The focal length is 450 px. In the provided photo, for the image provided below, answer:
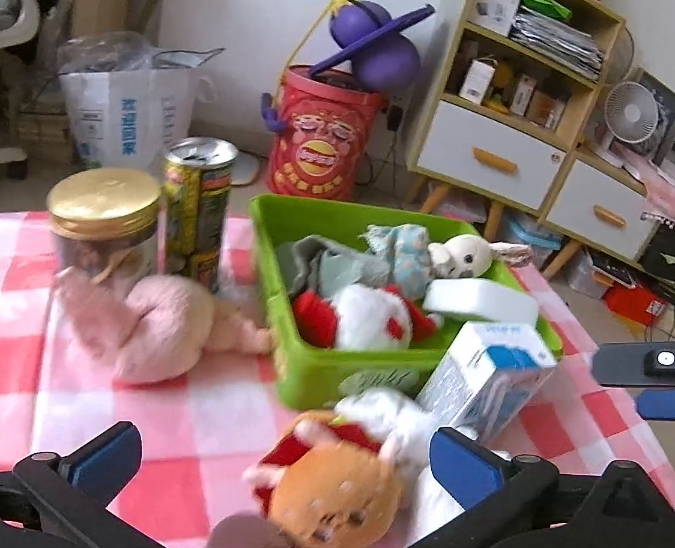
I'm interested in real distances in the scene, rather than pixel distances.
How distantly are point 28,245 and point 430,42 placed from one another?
1100 millimetres

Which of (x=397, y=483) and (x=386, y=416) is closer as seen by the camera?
(x=397, y=483)

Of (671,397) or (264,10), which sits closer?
(671,397)

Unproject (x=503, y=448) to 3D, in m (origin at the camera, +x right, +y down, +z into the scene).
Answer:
(0.141, 0.139, 0.334)

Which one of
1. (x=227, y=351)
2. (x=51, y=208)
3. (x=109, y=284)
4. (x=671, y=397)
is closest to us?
(x=671, y=397)

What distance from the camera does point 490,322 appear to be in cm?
35.2

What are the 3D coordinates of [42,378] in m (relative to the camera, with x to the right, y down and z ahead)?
(-0.211, 0.071, 0.266)

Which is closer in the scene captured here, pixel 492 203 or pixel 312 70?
pixel 312 70

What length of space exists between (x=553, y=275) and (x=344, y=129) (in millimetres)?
802

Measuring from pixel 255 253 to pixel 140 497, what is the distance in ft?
0.736

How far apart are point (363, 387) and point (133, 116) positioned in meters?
0.937

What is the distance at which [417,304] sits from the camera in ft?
1.437

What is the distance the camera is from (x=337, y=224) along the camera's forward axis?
452 mm

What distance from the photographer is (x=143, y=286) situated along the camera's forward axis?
286mm

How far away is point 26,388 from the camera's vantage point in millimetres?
254

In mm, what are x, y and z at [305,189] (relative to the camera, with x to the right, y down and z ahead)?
(-83, -225, 1184)

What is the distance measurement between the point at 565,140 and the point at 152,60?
1.086m

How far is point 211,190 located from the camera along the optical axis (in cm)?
31.6

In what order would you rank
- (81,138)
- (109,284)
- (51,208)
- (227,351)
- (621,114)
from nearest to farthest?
(51,208)
(109,284)
(227,351)
(81,138)
(621,114)

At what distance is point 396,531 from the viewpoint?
241 mm

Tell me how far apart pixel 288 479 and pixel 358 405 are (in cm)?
8.0

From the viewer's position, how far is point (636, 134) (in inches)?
41.91

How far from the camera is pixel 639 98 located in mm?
1009
